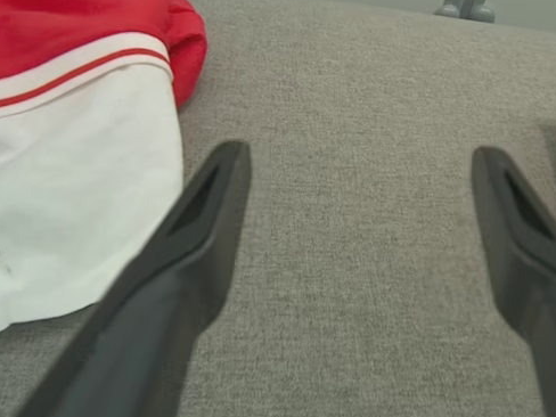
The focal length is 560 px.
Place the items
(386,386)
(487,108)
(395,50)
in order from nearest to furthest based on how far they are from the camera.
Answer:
(386,386), (487,108), (395,50)

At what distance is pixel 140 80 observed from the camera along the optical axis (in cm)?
23.8

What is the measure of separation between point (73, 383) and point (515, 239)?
5.9 cm

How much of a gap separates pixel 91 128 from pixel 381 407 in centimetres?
15.3

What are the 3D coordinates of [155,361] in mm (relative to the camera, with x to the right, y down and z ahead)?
(-14, 18, 71)

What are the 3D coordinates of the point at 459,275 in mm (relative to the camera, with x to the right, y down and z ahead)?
(79, 29, 241)

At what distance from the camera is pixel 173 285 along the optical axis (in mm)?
77

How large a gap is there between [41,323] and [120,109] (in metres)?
0.09

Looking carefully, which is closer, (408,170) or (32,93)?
(32,93)

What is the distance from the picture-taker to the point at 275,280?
231 mm

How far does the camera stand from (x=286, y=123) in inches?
11.66

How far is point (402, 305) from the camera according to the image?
0.753 feet

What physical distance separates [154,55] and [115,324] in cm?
19.2

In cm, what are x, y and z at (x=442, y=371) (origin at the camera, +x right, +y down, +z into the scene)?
(6.2, 6.2, 21.4)

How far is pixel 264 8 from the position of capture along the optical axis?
39.9cm

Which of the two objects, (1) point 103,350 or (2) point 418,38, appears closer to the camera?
(1) point 103,350

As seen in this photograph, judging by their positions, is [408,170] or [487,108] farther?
[487,108]

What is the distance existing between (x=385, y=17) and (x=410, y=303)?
27.4 centimetres

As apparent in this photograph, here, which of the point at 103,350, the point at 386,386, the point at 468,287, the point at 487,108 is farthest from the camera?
the point at 487,108

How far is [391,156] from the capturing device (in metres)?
0.29

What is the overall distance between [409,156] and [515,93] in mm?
116

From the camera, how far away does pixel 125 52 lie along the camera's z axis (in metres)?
0.24

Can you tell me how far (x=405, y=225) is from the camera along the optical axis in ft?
0.84
